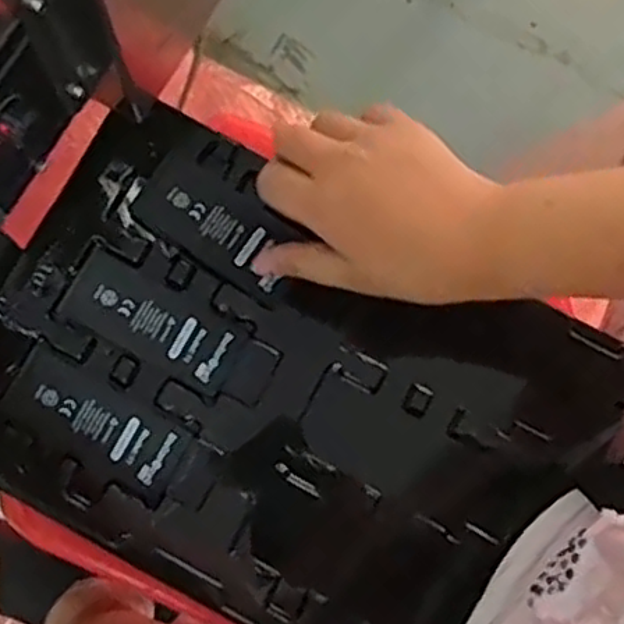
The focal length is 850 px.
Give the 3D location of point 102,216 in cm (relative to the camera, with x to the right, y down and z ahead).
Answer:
(-11.7, -5.3, 47.0)

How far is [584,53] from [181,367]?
2.789 feet

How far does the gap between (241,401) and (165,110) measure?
0.173 metres

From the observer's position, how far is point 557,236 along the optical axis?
1.210 feet

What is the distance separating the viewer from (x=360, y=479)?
458 mm

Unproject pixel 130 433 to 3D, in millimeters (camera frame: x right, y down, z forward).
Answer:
(-98, 66, 452)

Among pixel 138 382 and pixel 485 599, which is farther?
pixel 138 382

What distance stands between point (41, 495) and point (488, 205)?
272mm

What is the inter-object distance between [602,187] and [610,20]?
2.840ft

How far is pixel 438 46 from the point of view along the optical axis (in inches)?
43.97

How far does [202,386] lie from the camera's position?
1.508ft

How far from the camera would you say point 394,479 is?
460 millimetres

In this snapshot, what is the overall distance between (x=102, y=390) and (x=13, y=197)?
0.116 m

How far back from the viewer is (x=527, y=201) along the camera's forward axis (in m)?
0.371

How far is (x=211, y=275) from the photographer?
46.8 cm

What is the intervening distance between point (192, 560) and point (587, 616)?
24.3 cm

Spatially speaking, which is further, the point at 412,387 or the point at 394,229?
the point at 412,387

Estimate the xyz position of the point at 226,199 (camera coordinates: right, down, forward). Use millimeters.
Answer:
(-48, -62, 470)

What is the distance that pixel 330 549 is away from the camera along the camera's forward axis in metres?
0.451

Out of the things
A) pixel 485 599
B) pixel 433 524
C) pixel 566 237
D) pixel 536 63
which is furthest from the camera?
pixel 536 63

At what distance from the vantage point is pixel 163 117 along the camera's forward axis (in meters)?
0.481

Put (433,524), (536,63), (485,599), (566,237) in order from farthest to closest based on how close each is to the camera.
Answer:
(536,63) → (433,524) → (485,599) → (566,237)

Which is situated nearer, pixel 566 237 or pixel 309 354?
pixel 566 237
